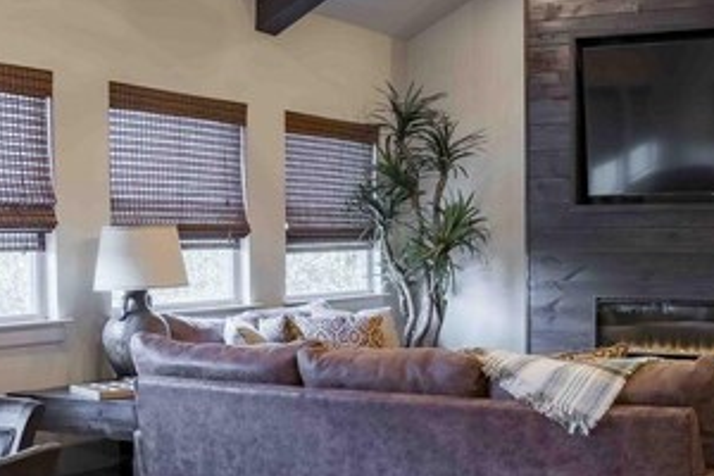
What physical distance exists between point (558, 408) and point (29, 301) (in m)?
3.16

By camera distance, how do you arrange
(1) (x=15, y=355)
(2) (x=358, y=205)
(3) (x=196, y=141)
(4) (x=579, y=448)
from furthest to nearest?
(2) (x=358, y=205), (3) (x=196, y=141), (1) (x=15, y=355), (4) (x=579, y=448)

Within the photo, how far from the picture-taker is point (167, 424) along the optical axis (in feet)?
15.0

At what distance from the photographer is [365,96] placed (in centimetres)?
829

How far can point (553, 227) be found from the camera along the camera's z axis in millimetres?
7500

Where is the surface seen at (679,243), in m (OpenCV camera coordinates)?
(1.97, 0.03, 7.05)

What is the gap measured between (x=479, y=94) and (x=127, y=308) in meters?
3.41

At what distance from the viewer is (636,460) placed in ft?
11.8

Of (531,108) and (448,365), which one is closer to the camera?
(448,365)

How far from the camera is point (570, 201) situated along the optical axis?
7.43 m

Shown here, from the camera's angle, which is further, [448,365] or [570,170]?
[570,170]

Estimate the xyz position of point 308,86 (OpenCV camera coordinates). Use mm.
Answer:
(-305, -972, 7751)

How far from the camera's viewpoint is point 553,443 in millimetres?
3712

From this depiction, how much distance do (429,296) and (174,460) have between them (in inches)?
142

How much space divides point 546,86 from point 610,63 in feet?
1.45

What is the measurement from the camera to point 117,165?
6331 mm

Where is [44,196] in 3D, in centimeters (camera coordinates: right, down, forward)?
(-149, -19, 588)

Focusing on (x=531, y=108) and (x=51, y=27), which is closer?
(x=51, y=27)

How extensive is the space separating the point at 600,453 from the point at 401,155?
15.8 feet

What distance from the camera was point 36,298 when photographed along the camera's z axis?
19.4ft

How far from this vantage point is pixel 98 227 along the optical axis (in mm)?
6182

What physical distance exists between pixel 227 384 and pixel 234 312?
8.53 ft

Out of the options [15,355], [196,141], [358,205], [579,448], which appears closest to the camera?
[579,448]
